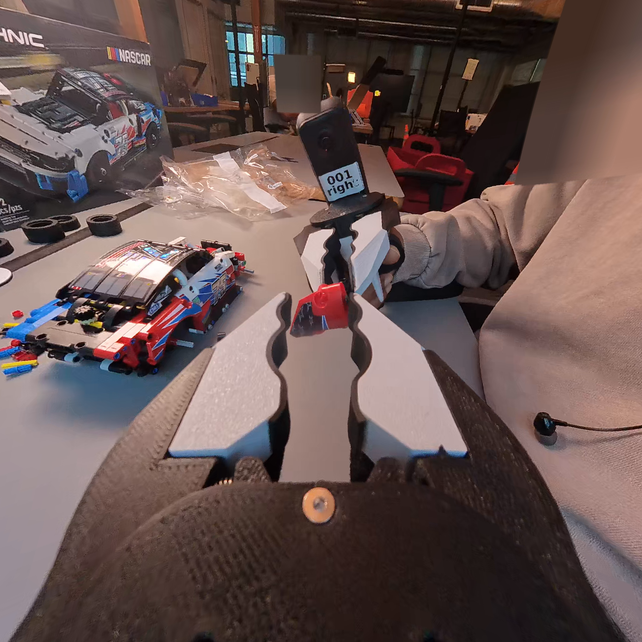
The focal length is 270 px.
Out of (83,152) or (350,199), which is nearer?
(350,199)

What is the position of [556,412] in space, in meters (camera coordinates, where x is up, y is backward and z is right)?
(-0.065, -0.192, 0.168)

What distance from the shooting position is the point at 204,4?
4.46 metres

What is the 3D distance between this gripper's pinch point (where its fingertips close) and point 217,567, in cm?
12.3

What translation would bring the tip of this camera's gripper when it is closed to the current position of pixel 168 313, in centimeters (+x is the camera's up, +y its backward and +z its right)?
(-0.8, -8.3, -13.3)

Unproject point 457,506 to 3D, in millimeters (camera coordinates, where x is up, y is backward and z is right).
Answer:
(-34, -50, 26)

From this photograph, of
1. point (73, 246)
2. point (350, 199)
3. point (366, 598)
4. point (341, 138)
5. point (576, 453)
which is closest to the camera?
point (366, 598)

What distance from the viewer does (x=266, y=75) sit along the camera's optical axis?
221.1 centimetres

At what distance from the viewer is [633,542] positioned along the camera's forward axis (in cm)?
13.4

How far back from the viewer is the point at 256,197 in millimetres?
585

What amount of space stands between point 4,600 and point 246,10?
7.41 metres

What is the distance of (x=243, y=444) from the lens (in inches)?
2.56

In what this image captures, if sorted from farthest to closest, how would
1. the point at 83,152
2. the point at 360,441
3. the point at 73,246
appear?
1. the point at 83,152
2. the point at 73,246
3. the point at 360,441

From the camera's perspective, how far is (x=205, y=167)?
58.9cm

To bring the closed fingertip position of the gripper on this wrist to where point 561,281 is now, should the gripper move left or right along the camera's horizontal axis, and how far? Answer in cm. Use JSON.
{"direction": "right", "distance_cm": 19.9}

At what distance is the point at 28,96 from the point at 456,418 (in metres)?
0.68

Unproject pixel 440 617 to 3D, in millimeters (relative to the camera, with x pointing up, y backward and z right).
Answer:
(-42, -38, 17)

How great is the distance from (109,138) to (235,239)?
12.96 inches

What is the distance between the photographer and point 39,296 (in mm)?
309

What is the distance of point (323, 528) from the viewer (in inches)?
1.87

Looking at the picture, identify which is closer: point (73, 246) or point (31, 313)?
point (31, 313)

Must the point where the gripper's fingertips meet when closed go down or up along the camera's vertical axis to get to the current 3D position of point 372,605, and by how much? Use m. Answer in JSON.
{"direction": "down", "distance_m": 0.056}

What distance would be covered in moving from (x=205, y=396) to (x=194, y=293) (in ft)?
0.74

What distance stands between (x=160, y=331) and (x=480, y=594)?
243mm

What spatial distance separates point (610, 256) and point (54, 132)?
737 mm

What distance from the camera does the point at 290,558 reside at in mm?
44

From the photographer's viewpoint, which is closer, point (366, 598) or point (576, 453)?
point (366, 598)
